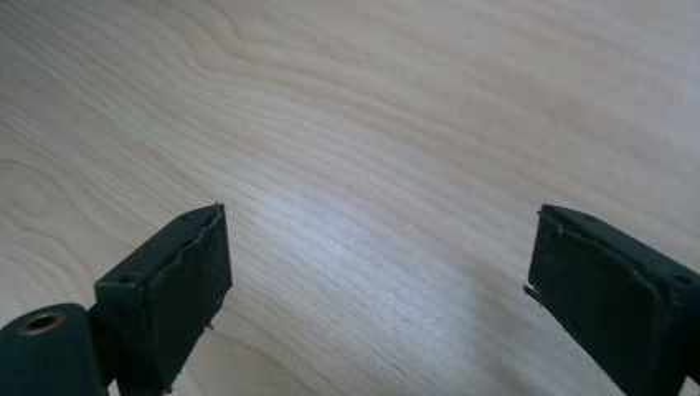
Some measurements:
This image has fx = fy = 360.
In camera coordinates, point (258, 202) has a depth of 15.7 cm.
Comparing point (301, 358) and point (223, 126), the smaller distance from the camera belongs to point (301, 358).
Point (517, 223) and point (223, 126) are 14.1 cm apart.
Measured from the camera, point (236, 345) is 13.1 cm away.
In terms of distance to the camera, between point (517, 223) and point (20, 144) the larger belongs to point (20, 144).
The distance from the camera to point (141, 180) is 16.5 cm.
